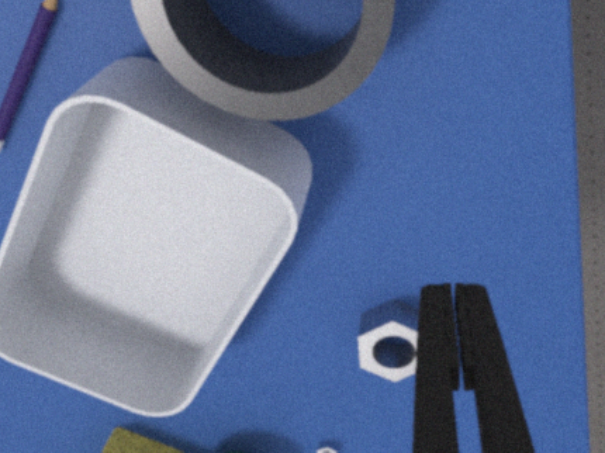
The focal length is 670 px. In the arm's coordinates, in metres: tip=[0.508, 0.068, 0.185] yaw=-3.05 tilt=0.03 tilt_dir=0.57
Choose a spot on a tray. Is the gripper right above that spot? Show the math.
Tray: pixel (141, 238)
Spot straight below the gripper: (435, 51)
Error right in the image ~ -0.157 m
Error up in the image ~ -0.100 m
Image right, in the arm's axes = (cos(yaw), sin(yaw)) = (cos(-3.05), sin(-3.05)) = (-0.996, -0.091)
Image up, in the arm's axes = (-sin(yaw), cos(yaw)) = (0.091, -0.996)
Move = error right * image right + error up * image up = -0.157 * (-0.996, -0.091) + (-0.100) * (0.091, -0.996) = (0.147, 0.114) m
Target = tip + move = (0.508, 0.068) + (0.147, 0.114) = (0.655, 0.182) m
Distance to move = sqrt(0.147**2 + 0.114**2) = 0.186 m
Lined up (within 0.02 m)? 0.186 >= 0.02, so no
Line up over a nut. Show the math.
Nut: pixel (384, 352)
Spot straight below the gripper: (435, 51)
Error right in the image ~ -0.028 m
Error up in the image ~ -0.176 m
Image right, in the arm's axes = (cos(yaw), sin(yaw)) = (cos(-3.05), sin(-3.05)) = (-0.996, -0.091)
Image up, in the arm's axes = (-sin(yaw), cos(yaw)) = (0.091, -0.996)
Move = error right * image right + error up * image up = -0.028 * (-0.996, -0.091) + (-0.176) * (0.091, -0.996) = (0.012, 0.178) m
Target = tip + move = (0.508, 0.068) + (0.012, 0.178) = (0.520, 0.246) m
Distance to move = sqrt(0.012**2 + 0.178**2) = 0.178 m
Lined up already (within 0.02 m)? 0.178 >= 0.02, so no
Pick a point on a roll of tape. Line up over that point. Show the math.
Roll of tape: pixel (242, 65)
Spot straight below the gripper: (435, 51)
Error right in the image ~ -0.083 m
Error up in the image ~ 0.003 m
Image right, in the arm's axes = (cos(yaw), sin(yaw)) = (cos(-3.05), sin(-3.05)) = (-0.996, -0.091)
Image up, in the arm's axes = (-sin(yaw), cos(yaw)) = (0.091, -0.996)
Move = error right * image right + error up * image up = -0.083 * (-0.996, -0.091) + 0.003 * (0.091, -0.996) = (0.083, 0.005) m
Target = tip + move = (0.508, 0.068) + (0.083, 0.005) = (0.591, 0.073) m
Distance to move = sqrt(0.083**2 + 0.005**2) = 0.083 m
Lined up already (within 0.02 m)? 0.083 >= 0.02, so no
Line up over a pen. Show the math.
Pen: pixel (23, 72)
Spot straight below the gripper: (435, 51)
Error right in the image ~ -0.191 m
Error up in the image ~ -0.006 m
Image right, in the arm's axes = (cos(yaw), sin(yaw)) = (cos(-3.05), sin(-3.05)) = (-0.996, -0.091)
Image up, in the arm's axes = (-sin(yaw), cos(yaw)) = (0.091, -0.996)
Move = error right * image right + error up * image up = -0.191 * (-0.996, -0.091) + (-0.006) * (0.091, -0.996) = (0.190, 0.023) m
Target = tip + move = (0.508, 0.068) + (0.190, 0.023) = (0.698, 0.091) m
Distance to move = sqrt(0.190**2 + 0.023**2) = 0.191 m
Lined up already (within 0.02 m)? 0.191 >= 0.02, so no
